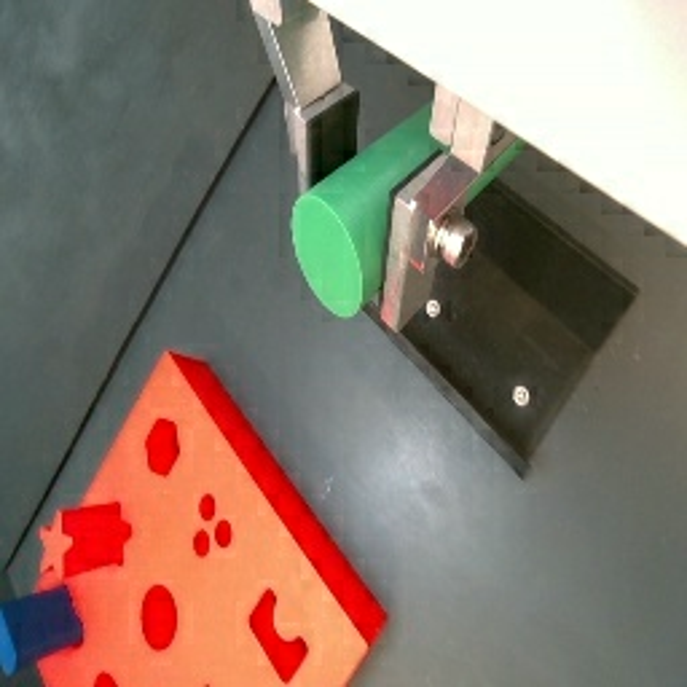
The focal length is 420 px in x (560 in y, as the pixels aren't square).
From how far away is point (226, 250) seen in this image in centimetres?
39.6

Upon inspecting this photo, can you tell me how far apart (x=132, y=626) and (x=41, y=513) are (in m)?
0.201

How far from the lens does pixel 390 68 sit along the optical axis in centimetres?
35.7

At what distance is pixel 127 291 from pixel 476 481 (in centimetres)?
34.2

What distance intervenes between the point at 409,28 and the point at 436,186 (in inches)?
1.67

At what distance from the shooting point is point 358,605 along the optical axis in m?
0.283

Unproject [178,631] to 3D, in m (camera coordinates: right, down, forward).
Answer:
(-0.116, 0.158, 0.307)

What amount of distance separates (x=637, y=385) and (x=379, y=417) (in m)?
0.170

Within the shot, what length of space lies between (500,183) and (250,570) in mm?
260

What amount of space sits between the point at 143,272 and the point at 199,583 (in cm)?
22.9

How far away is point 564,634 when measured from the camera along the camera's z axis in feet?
0.860

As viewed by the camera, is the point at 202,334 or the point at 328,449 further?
the point at 202,334

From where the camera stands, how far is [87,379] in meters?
0.422

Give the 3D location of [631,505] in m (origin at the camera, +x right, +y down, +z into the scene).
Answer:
(0.184, 0.074, 0.258)

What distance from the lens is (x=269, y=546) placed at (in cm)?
28.9

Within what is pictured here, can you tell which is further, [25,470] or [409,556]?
[25,470]

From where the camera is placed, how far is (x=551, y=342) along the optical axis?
279 millimetres

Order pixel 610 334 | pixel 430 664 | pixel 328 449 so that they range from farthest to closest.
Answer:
pixel 328 449 > pixel 430 664 > pixel 610 334

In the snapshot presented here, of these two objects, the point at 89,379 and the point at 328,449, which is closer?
the point at 328,449

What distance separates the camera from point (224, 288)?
39.3cm

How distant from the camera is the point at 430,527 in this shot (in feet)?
0.984

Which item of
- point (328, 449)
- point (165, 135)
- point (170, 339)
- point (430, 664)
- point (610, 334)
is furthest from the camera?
point (170, 339)

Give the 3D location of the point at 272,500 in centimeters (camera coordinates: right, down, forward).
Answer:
(-4.5, 8.2, 30.0)
